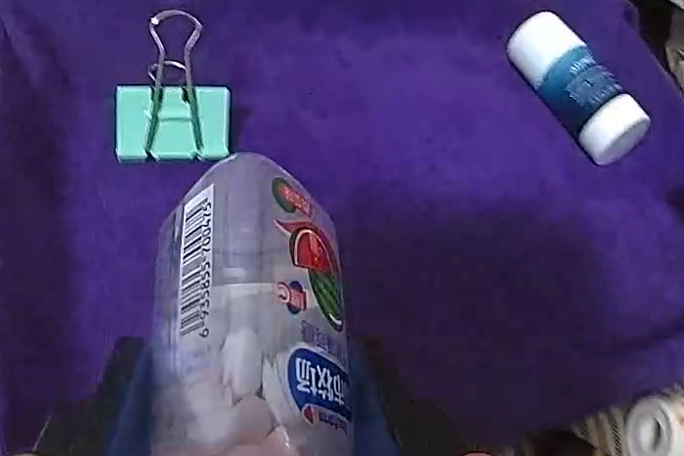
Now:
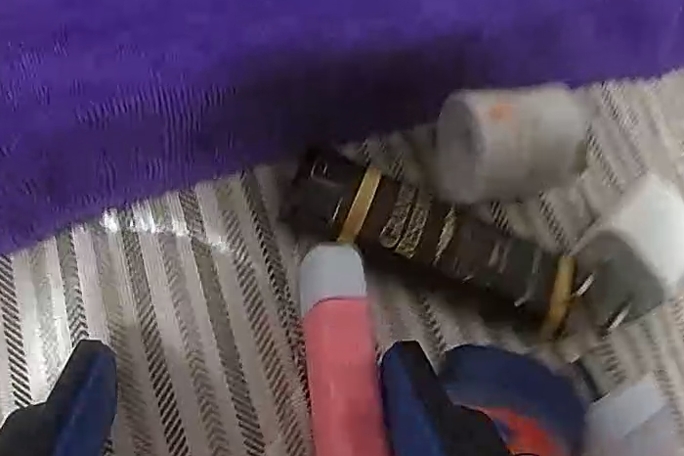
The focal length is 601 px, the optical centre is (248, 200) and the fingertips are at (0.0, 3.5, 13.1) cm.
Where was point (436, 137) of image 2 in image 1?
[628, 420]
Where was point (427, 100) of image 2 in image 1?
[628, 391]
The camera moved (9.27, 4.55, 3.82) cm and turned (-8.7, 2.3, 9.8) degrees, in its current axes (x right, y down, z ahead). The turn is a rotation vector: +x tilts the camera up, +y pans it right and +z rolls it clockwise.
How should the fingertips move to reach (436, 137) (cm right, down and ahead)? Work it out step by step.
Match in image 1: (628, 420)
Lens distortion: too large to triangulate
Depth by eye ≈ 15.5 cm
Right of the camera ≈ 5.0 cm
Down from the camera ≈ -1.7 cm
From the fingertips = (right, down, depth) − fingertips = (5.0, -1.7, 15.5) − (0.0, 3.5, 13.1) = (5.0, -5.2, 2.4) cm
Would closing now pinch that exact spot? no
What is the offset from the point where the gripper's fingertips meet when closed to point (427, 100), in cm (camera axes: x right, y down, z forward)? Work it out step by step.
Match in image 1: (628, 391)
Lens distortion: too large to triangulate
Depth by eye ≈ 15.1 cm
Right of the camera ≈ 4.7 cm
Down from the camera ≈ -2.6 cm
From the fingertips = (right, down, depth) − fingertips = (4.7, -2.6, 15.1) − (0.0, 3.5, 13.1) = (4.7, -6.1, 2.0) cm
Would closing now pinch that exact spot? no
